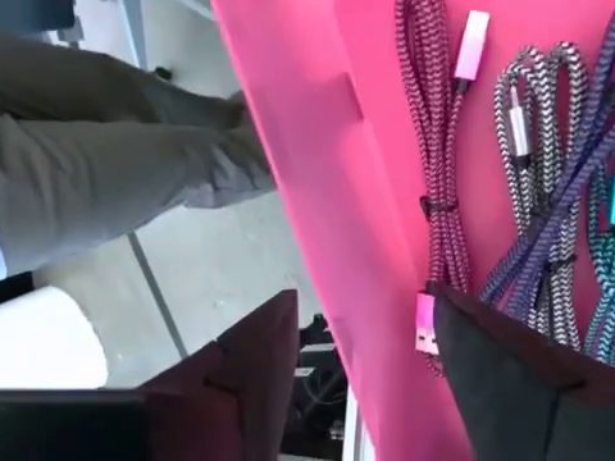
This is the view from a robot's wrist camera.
the point at (443, 436) distance from lens: 20.2 cm
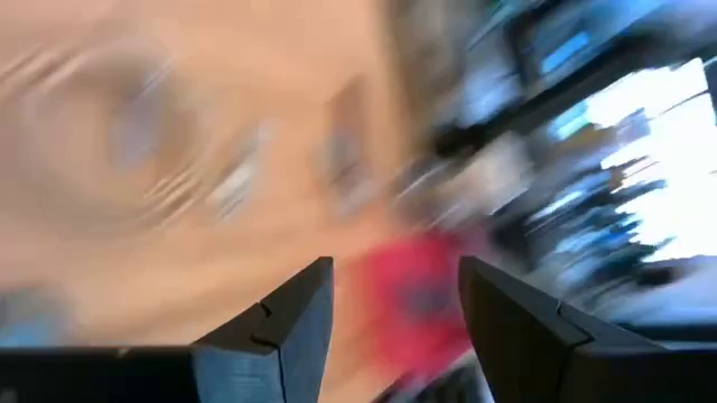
the point at (382, 289) distance from lens: 51.2 cm
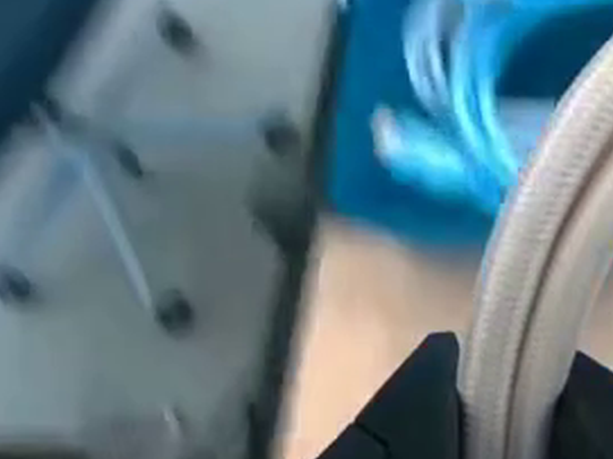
the point at (360, 376) distance from lens: 32.3 cm
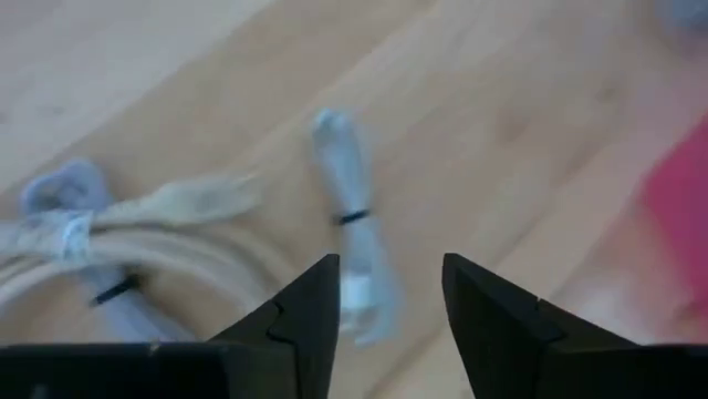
the point at (399, 258) distance from lens: 19.9 cm
